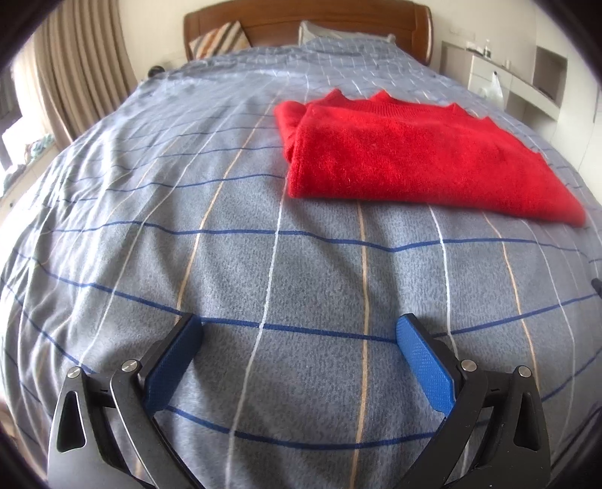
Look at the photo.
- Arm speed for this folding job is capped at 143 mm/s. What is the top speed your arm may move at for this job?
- 143 mm/s
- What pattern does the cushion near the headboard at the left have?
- It has stripes.
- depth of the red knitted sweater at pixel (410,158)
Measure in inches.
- Roughly 5 inches.
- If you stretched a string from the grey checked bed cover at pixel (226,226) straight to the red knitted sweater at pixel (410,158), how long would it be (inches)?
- Roughly 5 inches.
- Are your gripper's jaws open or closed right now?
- My gripper's jaws are open.
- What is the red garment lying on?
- The bed cover
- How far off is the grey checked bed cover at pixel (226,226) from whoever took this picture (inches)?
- Maybe 5 inches.
